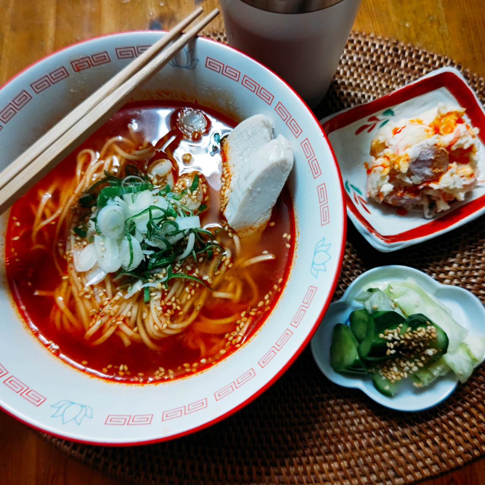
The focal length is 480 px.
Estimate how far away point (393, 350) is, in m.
0.273
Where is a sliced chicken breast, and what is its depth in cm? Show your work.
Position in the image: (259, 186)
Edge pixels: (236, 231), (283, 136)
Size in the image = √((283 − 236)² + (231 − 136)²) = 106 px
Real size ≈ 6.0 cm
Depth = focal length × real size ÷ size in the image = 480 × 6.0 ÷ 106 = 27.2 cm
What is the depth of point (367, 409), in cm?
28.5
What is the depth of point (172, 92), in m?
0.299
